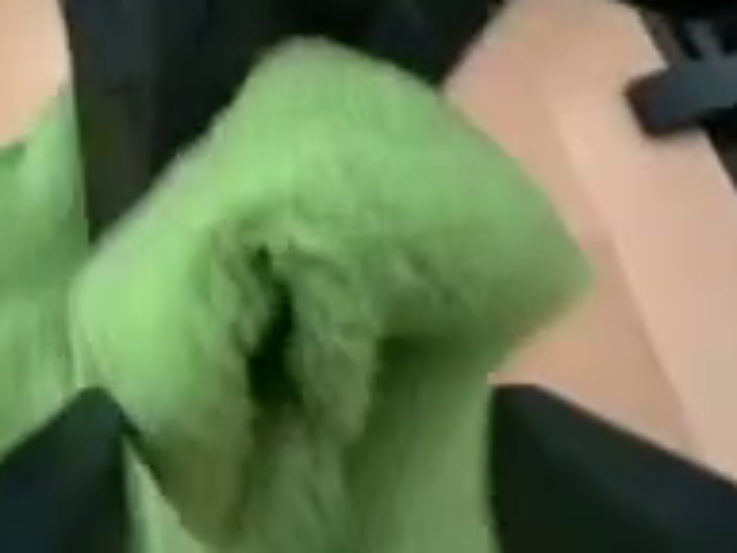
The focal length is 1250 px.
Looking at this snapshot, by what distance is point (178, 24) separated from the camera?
0.450ft

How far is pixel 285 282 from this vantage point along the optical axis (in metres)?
0.120

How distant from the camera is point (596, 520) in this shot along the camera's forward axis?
85 mm

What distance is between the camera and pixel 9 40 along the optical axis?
51.0cm

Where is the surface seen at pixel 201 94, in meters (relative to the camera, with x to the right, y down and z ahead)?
(-0.019, -0.021, 0.141)

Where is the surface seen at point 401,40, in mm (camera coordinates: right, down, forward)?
(3, -28, 151)

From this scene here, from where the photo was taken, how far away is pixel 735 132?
0.450m

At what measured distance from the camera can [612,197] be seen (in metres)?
0.434

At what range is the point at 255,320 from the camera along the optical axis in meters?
0.121

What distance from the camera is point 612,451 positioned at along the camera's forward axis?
9.4cm

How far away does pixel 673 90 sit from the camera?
0.455 meters

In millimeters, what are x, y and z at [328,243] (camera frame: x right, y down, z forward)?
(-4, -3, 118)
